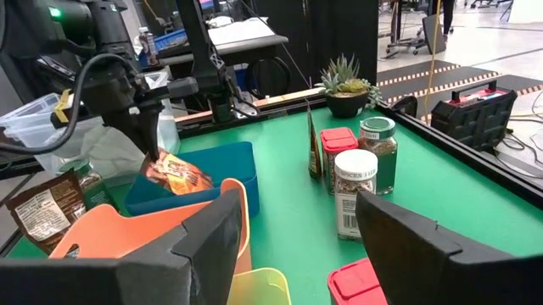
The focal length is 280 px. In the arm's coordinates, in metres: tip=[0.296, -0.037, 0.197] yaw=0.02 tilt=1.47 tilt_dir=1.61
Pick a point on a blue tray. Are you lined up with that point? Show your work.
Blue tray: at (225, 161)
Spot straight below the gripper: below the picture
Gap right in the picture ≈ -0.120 m
Gap up in the picture ≈ 0.335 m
Picture right, in the arm's axes = (cos(yaw), sin(yaw)) = (cos(0.02), sin(0.02)) = (1.000, 0.020)
Picture up, in the arm's axes = (-sin(yaw), cos(yaw)) = (-0.020, 1.000)
Move = gap right * picture right + gap up * picture up = -0.120 * (1.000, 0.020) + 0.335 * (-0.020, 1.000) = (-0.127, 0.333) m
Target = tip + move = (0.296, -0.037) + (-0.127, 0.333) = (0.169, 0.296) m
Length of the move = sqrt((-0.127)^2 + 0.333^2) = 0.356 m
Lined up (within 0.02 m)? 0.356 >= 0.02, so no
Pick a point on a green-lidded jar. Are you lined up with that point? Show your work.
Green-lidded jar: at (91, 183)
Spot straight below the gripper: below the picture
Gap right in the picture ≈ -0.300 m
Gap up in the picture ≈ 0.249 m
Picture right, in the arm's axes = (cos(yaw), sin(yaw)) = (cos(0.02), sin(0.02)) = (1.000, 0.020)
Picture up, in the arm's axes = (-sin(yaw), cos(yaw)) = (-0.020, 1.000)
Move = gap right * picture right + gap up * picture up = -0.300 * (1.000, 0.020) + 0.249 * (-0.020, 1.000) = (-0.305, 0.243) m
Target = tip + move = (0.296, -0.037) + (-0.305, 0.243) = (-0.009, 0.206) m
Length of the move = sqrt((-0.305)^2 + 0.243^2) = 0.390 m
Lined up (within 0.02 m)? 0.390 >= 0.02, so no
